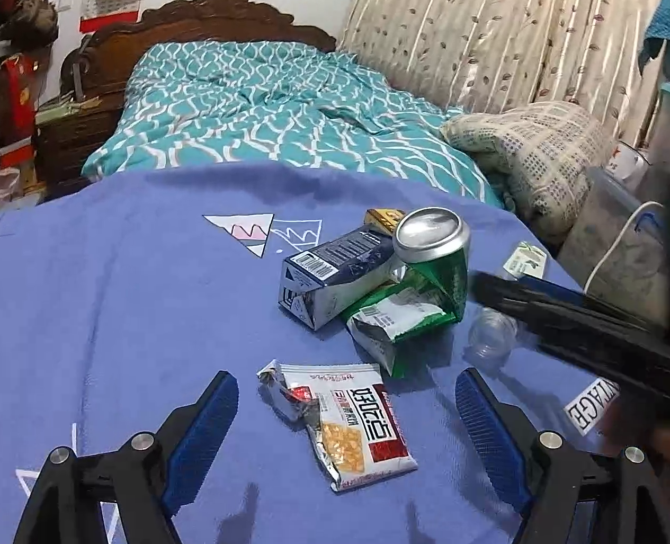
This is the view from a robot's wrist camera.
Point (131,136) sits 52.3 cm from the camera.
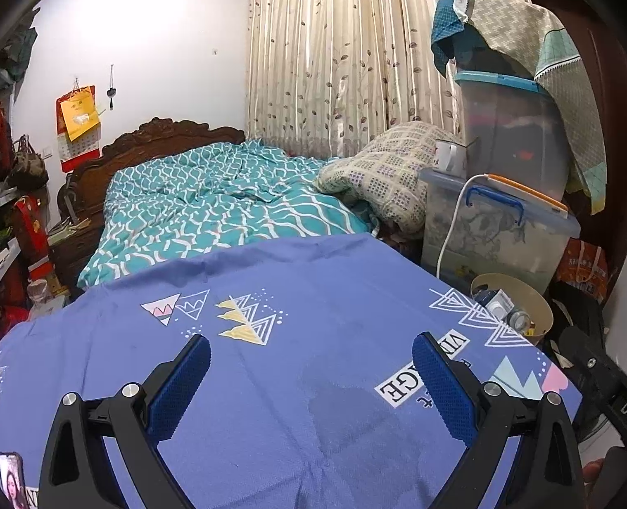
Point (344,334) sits 34.6 cm from the camera.
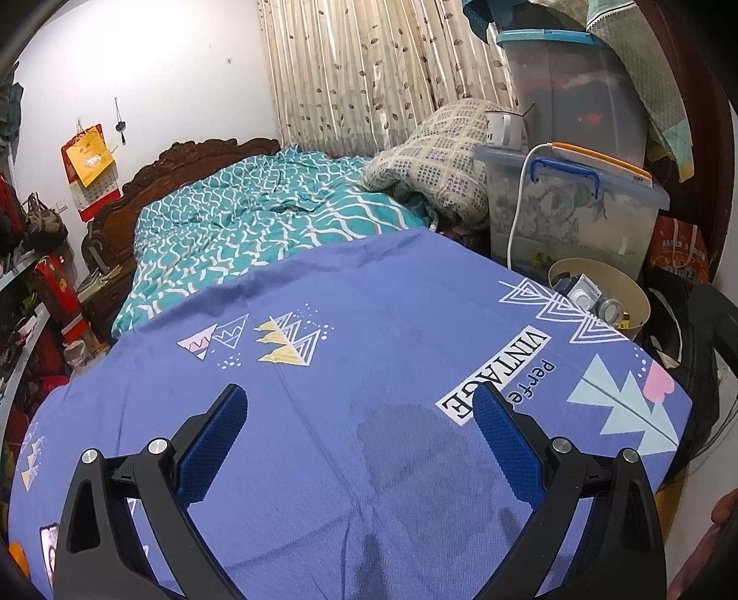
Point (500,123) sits 44.1 cm from the camera.
